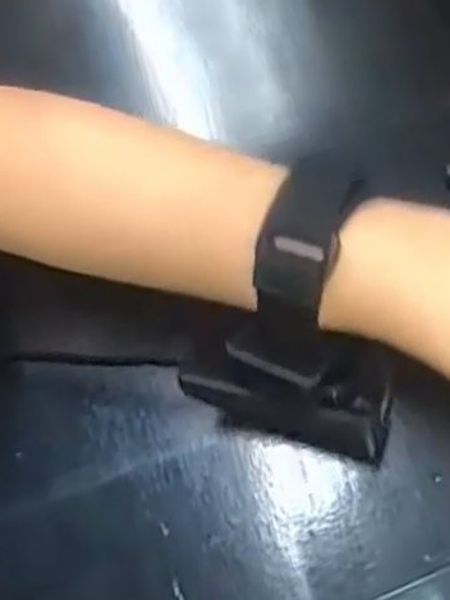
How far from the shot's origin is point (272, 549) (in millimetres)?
308

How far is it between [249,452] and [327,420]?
0.07 m

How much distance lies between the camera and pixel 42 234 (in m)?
0.28

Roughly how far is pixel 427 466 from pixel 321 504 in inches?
1.74

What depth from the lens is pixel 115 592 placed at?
0.31m

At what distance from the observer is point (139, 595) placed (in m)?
0.31

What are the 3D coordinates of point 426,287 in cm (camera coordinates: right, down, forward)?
(5.8, -0.4, 21.5)

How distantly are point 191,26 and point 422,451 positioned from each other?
0.24 metres

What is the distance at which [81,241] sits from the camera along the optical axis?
0.27 m

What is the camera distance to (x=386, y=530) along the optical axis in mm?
304

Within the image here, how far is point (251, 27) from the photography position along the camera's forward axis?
1.246 ft

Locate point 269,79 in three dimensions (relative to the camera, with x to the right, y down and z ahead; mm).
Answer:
(23, -113, 372)

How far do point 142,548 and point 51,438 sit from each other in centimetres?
5.8

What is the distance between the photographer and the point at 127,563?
1.037 ft

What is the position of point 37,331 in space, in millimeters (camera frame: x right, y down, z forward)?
(-78, 11, 336)

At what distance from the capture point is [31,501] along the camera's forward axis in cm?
32.8

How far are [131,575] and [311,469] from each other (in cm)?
7.9

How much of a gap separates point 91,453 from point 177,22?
0.726 ft
